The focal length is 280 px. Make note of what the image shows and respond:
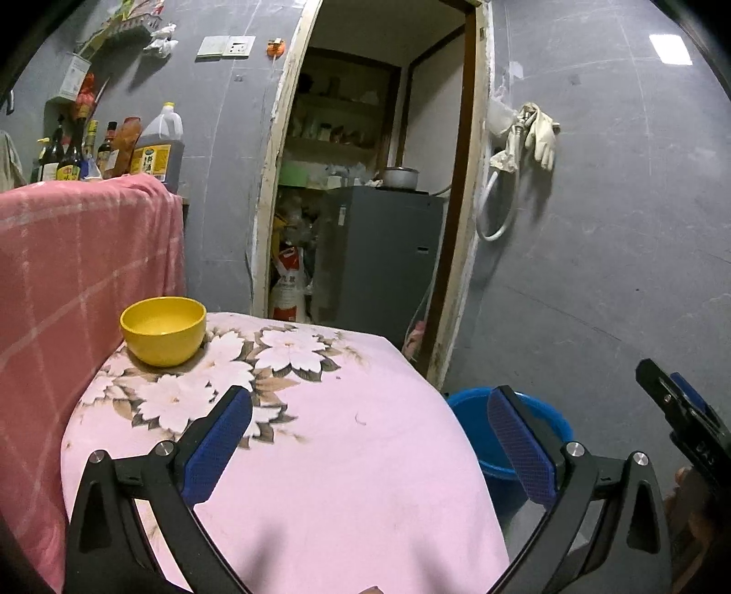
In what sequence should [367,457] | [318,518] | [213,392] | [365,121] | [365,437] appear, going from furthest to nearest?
[365,121] → [213,392] → [365,437] → [367,457] → [318,518]

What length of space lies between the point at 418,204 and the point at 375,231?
0.863 ft

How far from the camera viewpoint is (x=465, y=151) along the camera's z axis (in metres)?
0.92

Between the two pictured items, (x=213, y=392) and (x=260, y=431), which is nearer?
(x=260, y=431)

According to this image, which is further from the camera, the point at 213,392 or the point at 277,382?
the point at 277,382

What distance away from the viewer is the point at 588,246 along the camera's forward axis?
0.61 m

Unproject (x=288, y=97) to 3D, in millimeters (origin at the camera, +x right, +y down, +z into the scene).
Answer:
(-230, -614, 624)

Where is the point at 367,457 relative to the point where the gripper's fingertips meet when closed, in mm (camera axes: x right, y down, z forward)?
(1, 109, 112)

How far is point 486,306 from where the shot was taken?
1.04 metres

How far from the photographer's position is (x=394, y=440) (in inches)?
10.56

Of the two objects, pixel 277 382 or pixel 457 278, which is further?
pixel 457 278

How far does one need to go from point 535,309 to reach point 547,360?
17.6cm

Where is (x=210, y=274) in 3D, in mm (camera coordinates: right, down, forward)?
(-451, -96, 718)

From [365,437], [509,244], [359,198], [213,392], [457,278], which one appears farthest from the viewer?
[359,198]

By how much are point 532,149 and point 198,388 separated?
3.358ft

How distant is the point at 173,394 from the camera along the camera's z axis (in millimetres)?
266

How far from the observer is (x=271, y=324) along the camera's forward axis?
45.2cm

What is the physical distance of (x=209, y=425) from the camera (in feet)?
0.26

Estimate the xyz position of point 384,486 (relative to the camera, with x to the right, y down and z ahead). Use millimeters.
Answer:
(15, 157, 211)

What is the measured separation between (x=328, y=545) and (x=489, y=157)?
113.7 centimetres

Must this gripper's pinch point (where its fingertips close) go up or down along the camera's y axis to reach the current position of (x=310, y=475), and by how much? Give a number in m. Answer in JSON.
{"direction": "down", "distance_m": 0.111}

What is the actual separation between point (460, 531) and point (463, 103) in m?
1.30

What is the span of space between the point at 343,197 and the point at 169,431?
3.919ft

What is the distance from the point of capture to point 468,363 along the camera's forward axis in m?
1.13

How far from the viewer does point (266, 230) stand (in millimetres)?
746

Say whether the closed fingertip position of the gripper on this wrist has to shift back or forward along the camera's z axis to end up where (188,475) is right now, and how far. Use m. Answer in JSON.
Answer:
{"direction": "back", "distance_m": 0.073}

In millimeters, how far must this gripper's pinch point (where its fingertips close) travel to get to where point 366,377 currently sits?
246
